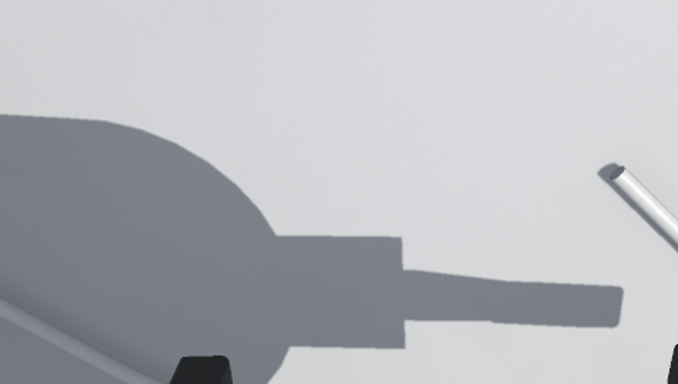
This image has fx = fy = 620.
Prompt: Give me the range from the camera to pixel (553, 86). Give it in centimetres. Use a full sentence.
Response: The distance from the camera to pixel (553, 86) comes out to 9.9 cm.

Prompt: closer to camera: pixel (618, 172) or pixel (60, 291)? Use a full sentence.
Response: Between pixel (618, 172) and pixel (60, 291), the lens is nearest to pixel (618, 172).

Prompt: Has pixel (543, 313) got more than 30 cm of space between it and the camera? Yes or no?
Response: No

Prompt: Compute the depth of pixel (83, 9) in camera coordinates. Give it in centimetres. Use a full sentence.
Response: Relative to the camera, pixel (83, 9) sits at a depth of 10.5 cm.

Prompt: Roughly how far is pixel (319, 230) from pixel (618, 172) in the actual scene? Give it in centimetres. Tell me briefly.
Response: Straight-line distance, pixel (319, 230) to pixel (618, 172): 5.3 cm.

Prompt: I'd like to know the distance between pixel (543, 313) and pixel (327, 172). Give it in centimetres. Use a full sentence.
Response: Pixel (327, 172) lies at a distance from pixel (543, 313) of about 4.9 cm.

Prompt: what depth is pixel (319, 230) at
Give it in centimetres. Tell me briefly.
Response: The camera sees pixel (319, 230) at a depth of 11.4 cm.

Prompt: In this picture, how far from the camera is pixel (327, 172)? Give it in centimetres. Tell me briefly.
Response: Pixel (327, 172) has a depth from the camera of 11.0 cm.

